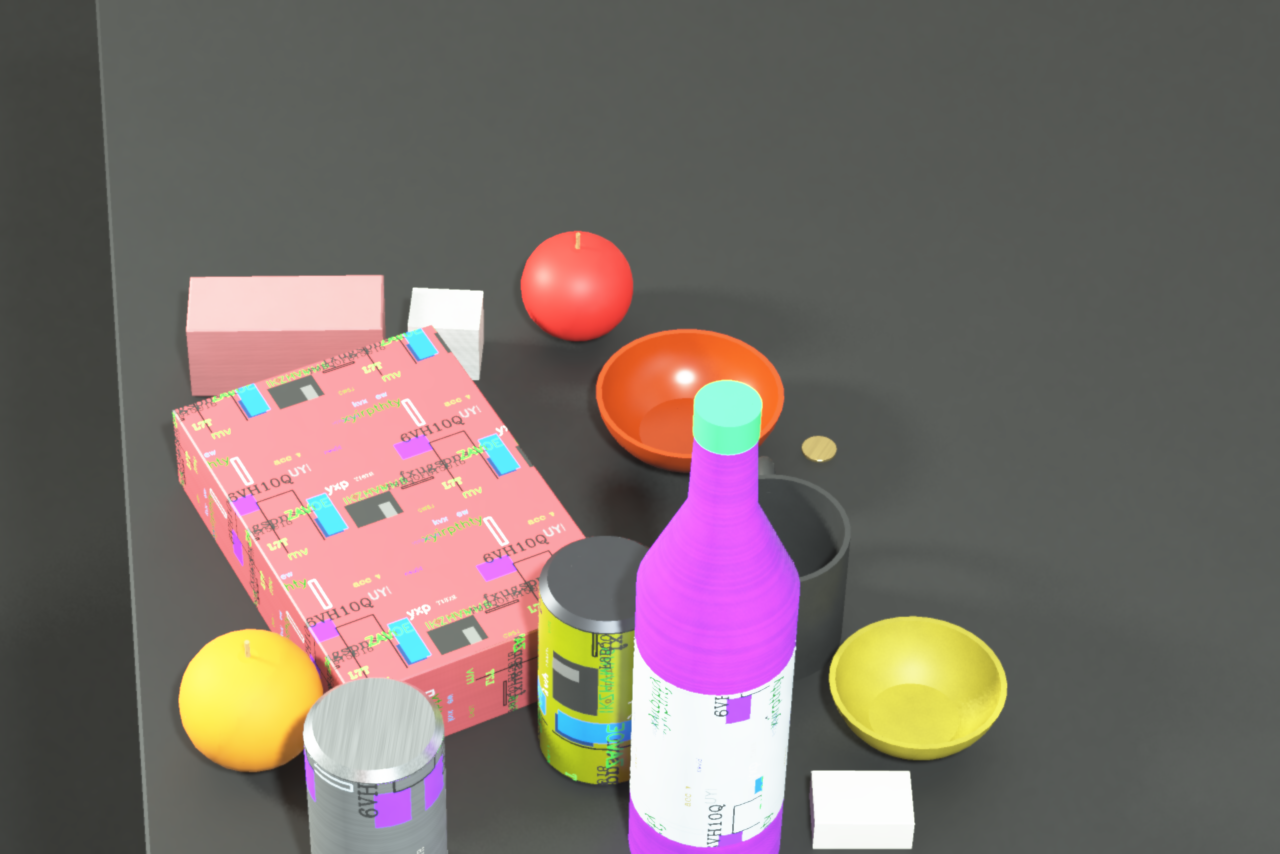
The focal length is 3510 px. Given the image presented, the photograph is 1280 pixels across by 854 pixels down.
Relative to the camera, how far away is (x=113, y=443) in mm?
3076

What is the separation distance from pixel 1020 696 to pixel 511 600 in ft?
0.892

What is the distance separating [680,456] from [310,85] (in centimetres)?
42.8

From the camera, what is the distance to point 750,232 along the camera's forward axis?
6.886 feet

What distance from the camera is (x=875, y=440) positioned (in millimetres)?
1972

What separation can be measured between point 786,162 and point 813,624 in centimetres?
42.4

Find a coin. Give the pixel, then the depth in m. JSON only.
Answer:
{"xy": [819, 449], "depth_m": 1.963}

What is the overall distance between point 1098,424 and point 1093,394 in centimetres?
2.5

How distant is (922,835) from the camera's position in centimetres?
176.7

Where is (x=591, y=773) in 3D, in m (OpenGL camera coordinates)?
(-0.024, -0.175, -1.774)

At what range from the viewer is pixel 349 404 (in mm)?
1903

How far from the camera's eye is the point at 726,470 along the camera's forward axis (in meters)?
1.562

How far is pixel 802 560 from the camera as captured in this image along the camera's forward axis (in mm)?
1876

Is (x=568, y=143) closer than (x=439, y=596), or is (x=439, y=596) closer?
(x=439, y=596)

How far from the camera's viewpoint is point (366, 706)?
1658 millimetres

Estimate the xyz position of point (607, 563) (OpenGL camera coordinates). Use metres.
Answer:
(-0.016, -0.067, -1.729)

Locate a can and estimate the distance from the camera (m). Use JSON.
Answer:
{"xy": [588, 658], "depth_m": 1.715}

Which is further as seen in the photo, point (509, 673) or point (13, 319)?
point (13, 319)

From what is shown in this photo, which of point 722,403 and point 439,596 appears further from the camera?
point 439,596
